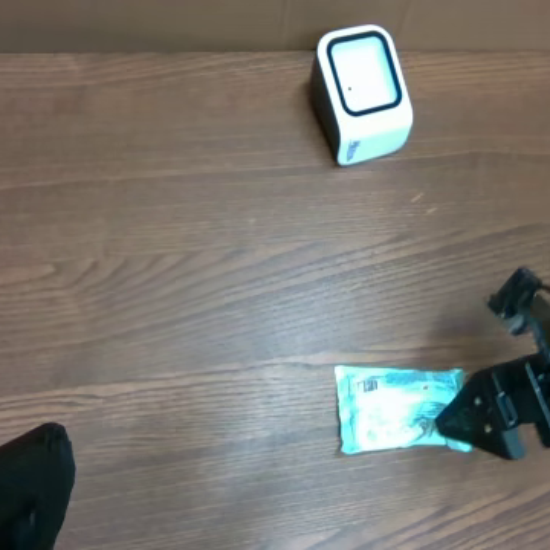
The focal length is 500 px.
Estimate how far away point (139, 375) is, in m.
0.472
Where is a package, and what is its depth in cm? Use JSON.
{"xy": [394, 399], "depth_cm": 49.0}
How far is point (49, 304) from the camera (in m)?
0.476
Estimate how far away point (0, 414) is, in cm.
44.1
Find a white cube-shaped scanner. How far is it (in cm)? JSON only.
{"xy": [361, 101], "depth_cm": 52.8}
